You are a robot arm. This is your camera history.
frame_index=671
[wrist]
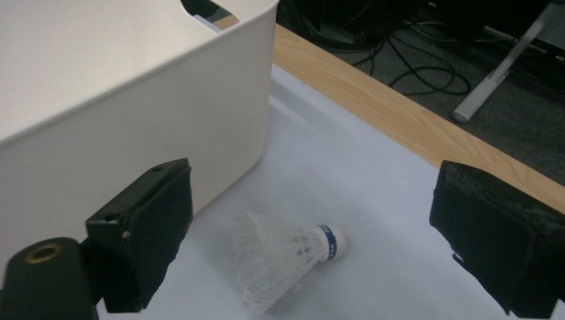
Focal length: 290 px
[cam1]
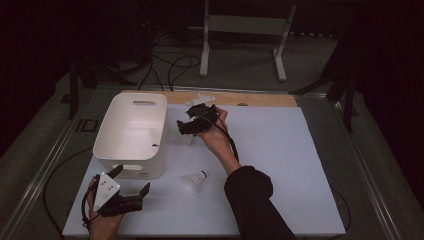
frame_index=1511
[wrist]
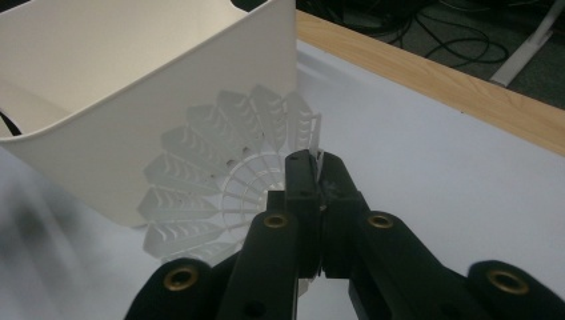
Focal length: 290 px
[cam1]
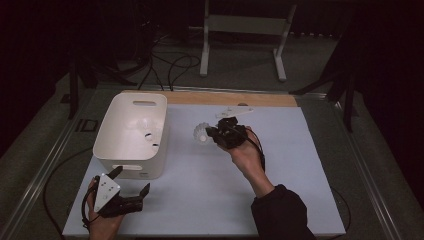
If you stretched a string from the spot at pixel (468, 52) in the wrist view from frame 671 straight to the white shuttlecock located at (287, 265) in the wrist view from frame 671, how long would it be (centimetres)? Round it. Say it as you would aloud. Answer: One hundred seventy-four centimetres.
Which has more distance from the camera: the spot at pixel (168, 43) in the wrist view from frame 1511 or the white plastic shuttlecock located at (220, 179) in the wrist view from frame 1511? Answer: The spot at pixel (168, 43) in the wrist view from frame 1511.
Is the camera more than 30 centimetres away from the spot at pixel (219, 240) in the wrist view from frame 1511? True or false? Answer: False.
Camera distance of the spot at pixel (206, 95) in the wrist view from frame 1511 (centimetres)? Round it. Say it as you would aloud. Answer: Twenty-three centimetres.
